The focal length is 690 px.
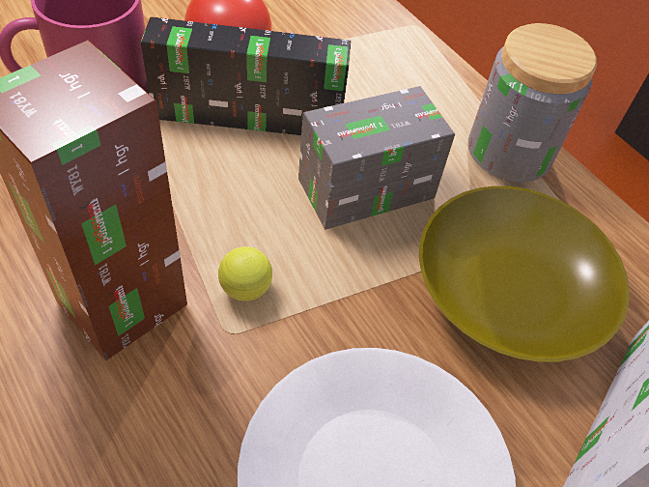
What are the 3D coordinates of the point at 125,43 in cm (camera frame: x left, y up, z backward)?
(17.1, 17.2, -59.4)

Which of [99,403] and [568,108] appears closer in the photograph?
[99,403]

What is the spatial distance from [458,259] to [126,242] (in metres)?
0.273

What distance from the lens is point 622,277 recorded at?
53.6 cm

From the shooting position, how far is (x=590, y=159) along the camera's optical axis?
201.9cm

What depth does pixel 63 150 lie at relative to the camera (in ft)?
1.115

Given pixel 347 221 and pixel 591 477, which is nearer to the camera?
pixel 591 477

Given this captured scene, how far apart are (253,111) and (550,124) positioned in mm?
260

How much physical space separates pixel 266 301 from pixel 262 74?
19.8 cm

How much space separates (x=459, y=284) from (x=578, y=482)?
0.585 feet

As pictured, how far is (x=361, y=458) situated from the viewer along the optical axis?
0.463 meters

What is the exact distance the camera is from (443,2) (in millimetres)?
2438

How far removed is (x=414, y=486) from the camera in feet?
1.492

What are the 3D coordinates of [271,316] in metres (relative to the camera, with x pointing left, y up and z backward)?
(0.040, -0.056, -0.527)

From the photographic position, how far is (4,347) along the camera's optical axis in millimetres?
496

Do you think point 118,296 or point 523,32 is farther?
point 523,32

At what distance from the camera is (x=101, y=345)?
478 mm

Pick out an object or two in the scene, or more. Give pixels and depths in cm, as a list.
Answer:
- ball (245, 273): 50.3 cm
- box (373, 156): 52.7 cm
